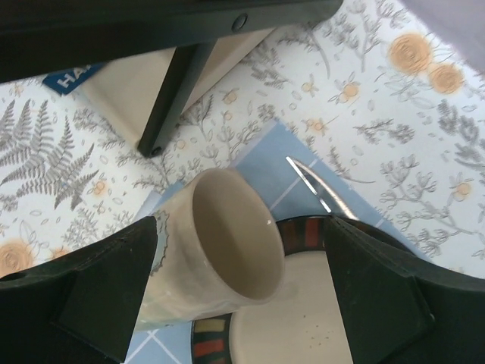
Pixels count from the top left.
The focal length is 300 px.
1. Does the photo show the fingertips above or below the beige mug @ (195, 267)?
above
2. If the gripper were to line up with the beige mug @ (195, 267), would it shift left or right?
left
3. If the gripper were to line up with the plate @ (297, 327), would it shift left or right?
right
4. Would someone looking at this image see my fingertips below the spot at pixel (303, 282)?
no
